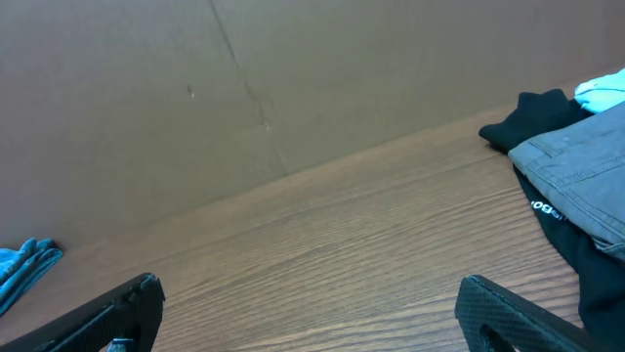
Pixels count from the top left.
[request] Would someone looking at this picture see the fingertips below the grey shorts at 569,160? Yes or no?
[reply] Yes.
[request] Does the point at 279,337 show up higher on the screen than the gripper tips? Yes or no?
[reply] No.
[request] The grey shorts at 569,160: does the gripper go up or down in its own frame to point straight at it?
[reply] Down.
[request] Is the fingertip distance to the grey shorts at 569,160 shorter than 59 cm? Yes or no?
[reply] Yes.
